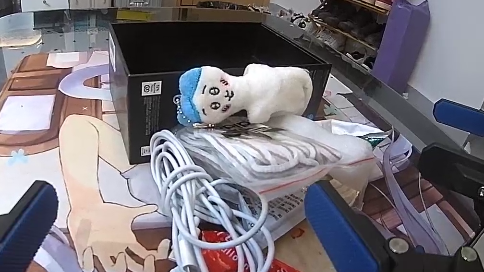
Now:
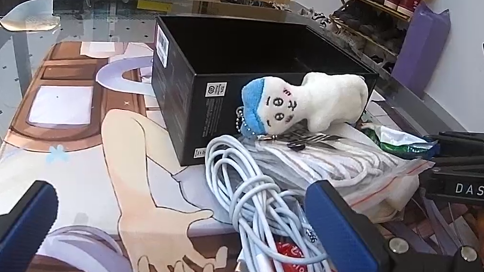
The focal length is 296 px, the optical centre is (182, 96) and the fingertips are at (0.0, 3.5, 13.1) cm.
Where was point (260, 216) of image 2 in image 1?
[185, 203]
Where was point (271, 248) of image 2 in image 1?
[192, 233]
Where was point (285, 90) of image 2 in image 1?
[222, 80]
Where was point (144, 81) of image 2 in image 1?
[103, 87]
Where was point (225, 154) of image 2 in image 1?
[164, 147]
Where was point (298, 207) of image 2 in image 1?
[239, 197]
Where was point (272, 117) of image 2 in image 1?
[208, 105]
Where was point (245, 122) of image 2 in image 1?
[181, 110]
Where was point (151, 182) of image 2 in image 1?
[101, 179]
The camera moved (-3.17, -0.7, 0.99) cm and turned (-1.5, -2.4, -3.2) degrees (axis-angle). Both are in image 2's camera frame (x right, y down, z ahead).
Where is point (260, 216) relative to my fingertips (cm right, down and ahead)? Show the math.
Match in image 1: (185, 203)
Lens distortion: too large to triangulate
Depth by eye ≈ 12.5 cm
Right of the camera ≈ 3.6 cm
Down from the camera ≈ 5.5 cm
From the fingertips = (right, down, depth) - fingertips = (3.6, 5.5, 12.5) - (0.0, 3.5, 13.1) = (3.6, 2.0, -0.6) cm
Between the fingers? maybe
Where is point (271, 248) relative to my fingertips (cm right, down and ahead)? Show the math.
Match in image 1: (192, 233)
Lens distortion: too large to triangulate
Depth by eye ≈ 11.1 cm
Right of the camera ≈ 3.8 cm
Down from the camera ≈ 6.5 cm
From the fingertips = (right, down, depth) - fingertips = (3.8, 6.5, 11.1) - (0.0, 3.5, 13.1) = (3.8, 3.0, -2.0) cm
Between the fingers? no
